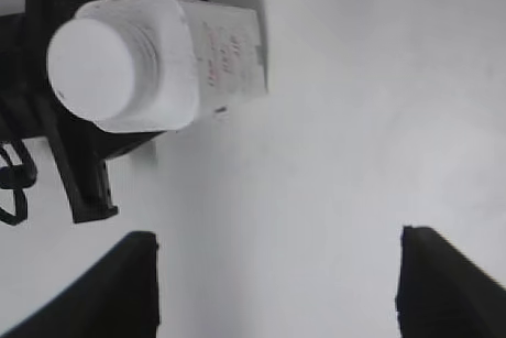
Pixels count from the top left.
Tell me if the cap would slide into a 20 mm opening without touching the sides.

No.

